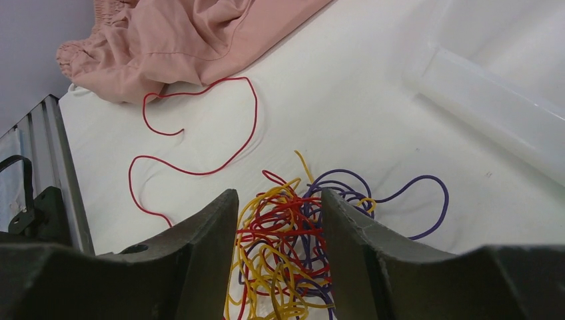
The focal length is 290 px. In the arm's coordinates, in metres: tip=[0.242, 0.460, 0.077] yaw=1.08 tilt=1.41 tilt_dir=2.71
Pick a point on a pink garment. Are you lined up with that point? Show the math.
Pink garment: at (159, 43)
Spot straight below the gripper: (302, 217)
Gap right in the picture ≈ -0.129 m
Gap up in the picture ≈ 0.183 m
Picture right, in the arm's axes = (cos(yaw), sin(yaw)) = (cos(1.08), sin(1.08)) = (0.471, 0.882)
Picture up, in the arm's axes = (-sin(yaw), cos(yaw)) = (-0.882, 0.471)
Move = gap right * picture right + gap up * picture up = -0.129 * (0.471, 0.882) + 0.183 * (-0.882, 0.471) = (-0.222, -0.028) m
Goal = tip + move = (0.242, 0.460) + (-0.222, -0.028) = (0.020, 0.432) m
Length of the move = sqrt((-0.222)^2 + (-0.028)^2) = 0.224 m
Lined up (within 0.02 m)? 0.224 >= 0.02, so no
